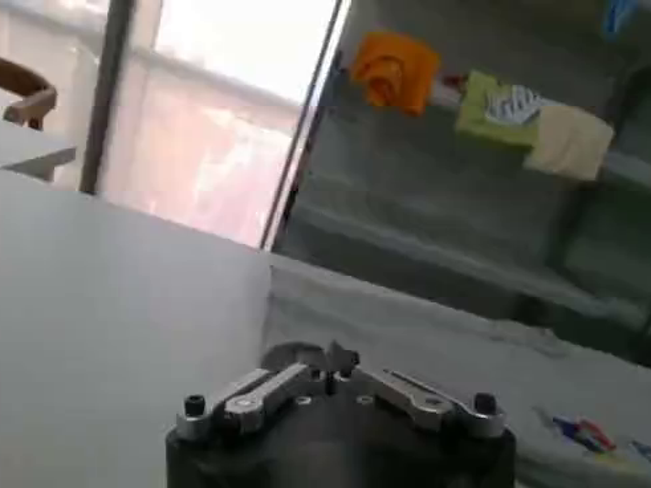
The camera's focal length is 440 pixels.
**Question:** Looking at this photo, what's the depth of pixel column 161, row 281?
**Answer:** about 15 in

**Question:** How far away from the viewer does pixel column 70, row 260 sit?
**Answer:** about 14 in

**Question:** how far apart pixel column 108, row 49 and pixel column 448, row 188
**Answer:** about 49 in

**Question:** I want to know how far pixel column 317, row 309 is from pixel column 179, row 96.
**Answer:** about 53 in

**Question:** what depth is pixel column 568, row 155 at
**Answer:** about 42 in

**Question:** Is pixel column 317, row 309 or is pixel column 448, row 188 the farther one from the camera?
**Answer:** pixel column 448, row 188

